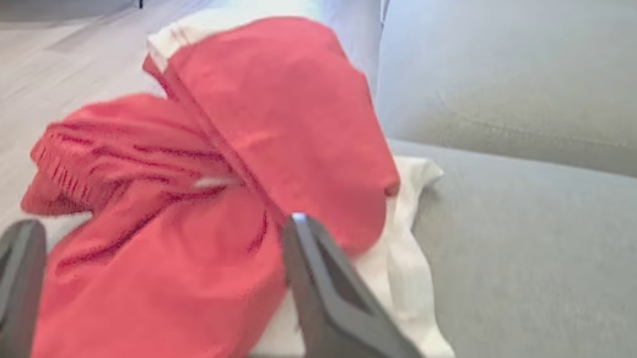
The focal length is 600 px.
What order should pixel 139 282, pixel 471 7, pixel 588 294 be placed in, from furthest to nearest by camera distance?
pixel 471 7, pixel 588 294, pixel 139 282

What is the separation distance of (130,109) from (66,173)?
46mm

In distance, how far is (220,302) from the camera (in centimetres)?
25.3

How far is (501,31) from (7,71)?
125.1 centimetres

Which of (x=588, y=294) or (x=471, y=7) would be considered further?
(x=471, y=7)

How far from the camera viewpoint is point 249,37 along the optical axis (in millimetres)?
307

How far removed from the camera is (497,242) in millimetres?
396

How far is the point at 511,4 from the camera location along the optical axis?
1096 millimetres

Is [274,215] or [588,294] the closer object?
[274,215]

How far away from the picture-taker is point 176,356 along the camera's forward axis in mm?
242

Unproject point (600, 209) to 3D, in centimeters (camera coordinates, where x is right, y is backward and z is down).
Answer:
(18.3, -45.6, 2.0)

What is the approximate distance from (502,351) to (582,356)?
3.7cm

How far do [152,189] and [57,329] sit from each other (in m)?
0.08

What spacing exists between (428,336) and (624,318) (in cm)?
11.3

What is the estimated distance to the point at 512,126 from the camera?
2.304 feet

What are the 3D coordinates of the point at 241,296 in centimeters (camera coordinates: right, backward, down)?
(-3.3, -25.6, 5.0)

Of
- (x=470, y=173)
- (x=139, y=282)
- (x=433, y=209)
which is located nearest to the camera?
(x=139, y=282)

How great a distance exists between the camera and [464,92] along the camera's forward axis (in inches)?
29.68

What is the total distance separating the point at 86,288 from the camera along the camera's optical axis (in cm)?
25.2

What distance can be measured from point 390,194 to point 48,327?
0.540ft

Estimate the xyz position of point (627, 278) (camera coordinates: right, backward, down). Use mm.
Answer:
(166, -379, 56)

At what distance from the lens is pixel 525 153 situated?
0.69m

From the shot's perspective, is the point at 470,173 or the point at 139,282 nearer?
the point at 139,282
